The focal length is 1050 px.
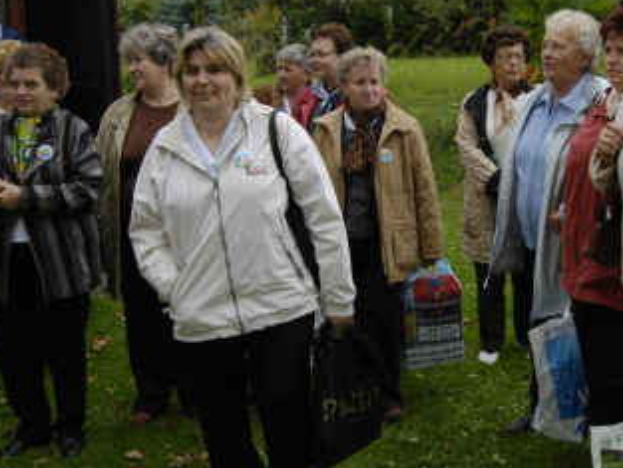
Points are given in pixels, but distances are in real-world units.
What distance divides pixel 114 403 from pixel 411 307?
6.02 ft

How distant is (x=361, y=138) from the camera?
544 cm

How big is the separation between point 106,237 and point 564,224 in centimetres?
242

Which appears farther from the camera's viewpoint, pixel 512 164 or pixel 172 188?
pixel 512 164

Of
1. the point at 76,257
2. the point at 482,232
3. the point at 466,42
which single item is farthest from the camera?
the point at 466,42

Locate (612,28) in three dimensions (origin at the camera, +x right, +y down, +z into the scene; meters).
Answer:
(1.30, -0.89, 4.46)

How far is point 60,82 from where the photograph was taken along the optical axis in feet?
16.9

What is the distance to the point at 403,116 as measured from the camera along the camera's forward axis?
5433 mm

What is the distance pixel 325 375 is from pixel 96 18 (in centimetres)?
421

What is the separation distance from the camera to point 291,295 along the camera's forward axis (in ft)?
13.5

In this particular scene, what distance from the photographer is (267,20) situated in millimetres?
26475

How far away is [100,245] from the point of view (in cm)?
559

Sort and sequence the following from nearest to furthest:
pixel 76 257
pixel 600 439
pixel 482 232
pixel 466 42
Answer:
pixel 600 439 → pixel 76 257 → pixel 482 232 → pixel 466 42

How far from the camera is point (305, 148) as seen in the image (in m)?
4.17

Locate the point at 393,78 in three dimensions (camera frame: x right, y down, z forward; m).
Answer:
(1.69, -3.22, 21.54)

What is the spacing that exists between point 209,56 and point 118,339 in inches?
143

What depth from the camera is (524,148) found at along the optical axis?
5.19 m

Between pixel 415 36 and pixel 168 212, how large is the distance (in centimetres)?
2683

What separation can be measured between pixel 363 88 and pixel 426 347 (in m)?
1.45

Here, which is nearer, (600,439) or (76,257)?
(600,439)

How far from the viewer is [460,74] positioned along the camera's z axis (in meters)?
21.6

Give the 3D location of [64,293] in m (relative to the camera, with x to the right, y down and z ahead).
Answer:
(-1.17, 0.28, 5.03)
